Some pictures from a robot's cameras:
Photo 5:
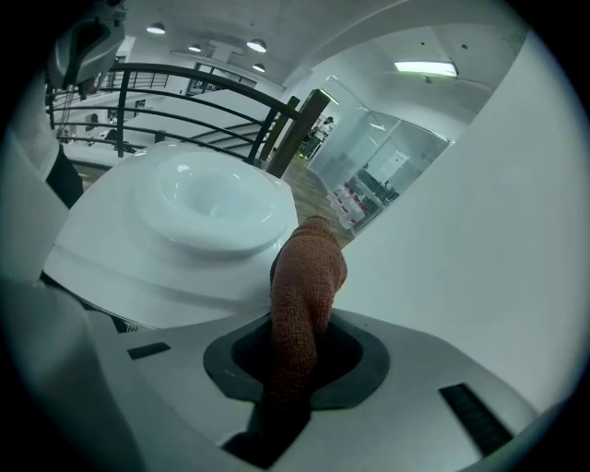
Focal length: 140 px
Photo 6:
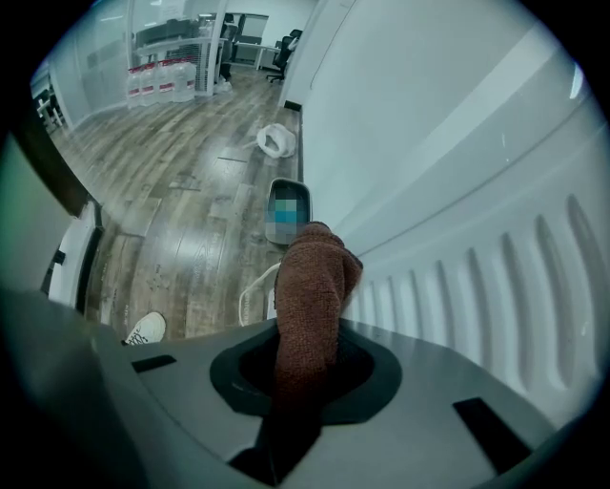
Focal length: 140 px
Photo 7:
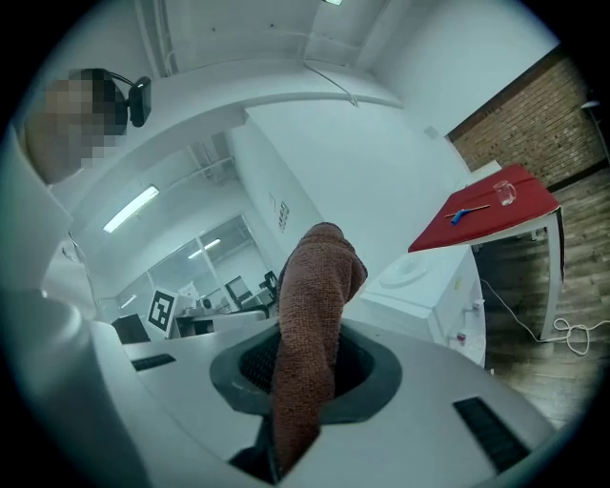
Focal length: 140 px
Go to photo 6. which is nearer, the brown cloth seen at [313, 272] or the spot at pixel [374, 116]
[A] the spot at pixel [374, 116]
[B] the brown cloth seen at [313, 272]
B
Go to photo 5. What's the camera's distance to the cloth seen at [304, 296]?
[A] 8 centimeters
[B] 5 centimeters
A
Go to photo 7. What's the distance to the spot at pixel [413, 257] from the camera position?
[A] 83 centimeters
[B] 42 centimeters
B
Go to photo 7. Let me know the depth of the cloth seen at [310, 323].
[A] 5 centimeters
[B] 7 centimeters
B
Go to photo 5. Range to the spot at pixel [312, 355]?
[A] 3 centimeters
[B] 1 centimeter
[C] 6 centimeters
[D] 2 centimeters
C
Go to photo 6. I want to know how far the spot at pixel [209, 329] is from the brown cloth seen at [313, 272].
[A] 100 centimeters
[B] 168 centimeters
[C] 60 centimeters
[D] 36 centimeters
C
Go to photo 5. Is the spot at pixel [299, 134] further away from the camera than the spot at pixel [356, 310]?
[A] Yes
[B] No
A
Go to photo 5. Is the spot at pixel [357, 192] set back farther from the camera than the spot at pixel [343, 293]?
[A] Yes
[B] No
A
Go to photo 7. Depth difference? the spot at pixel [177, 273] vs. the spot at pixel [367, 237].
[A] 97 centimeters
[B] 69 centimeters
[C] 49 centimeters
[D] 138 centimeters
D
